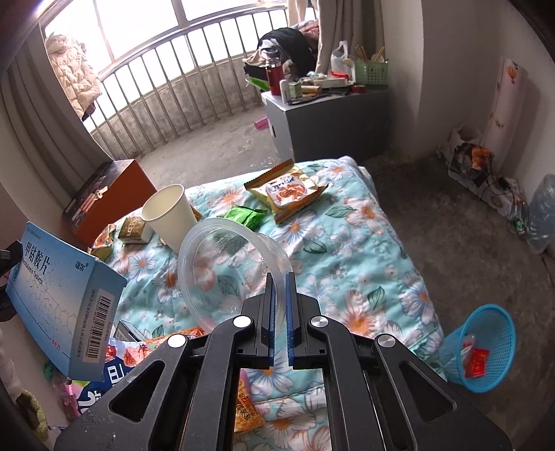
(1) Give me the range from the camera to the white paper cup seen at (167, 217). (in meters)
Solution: 0.229 m
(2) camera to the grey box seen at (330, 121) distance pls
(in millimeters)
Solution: 834 mm
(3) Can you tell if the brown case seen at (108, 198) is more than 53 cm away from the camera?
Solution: Yes
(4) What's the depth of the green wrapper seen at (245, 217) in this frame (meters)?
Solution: 0.292 m
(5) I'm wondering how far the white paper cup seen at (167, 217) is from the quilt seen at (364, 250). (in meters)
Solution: 0.240 m
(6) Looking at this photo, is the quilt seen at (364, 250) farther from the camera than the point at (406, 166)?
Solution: No
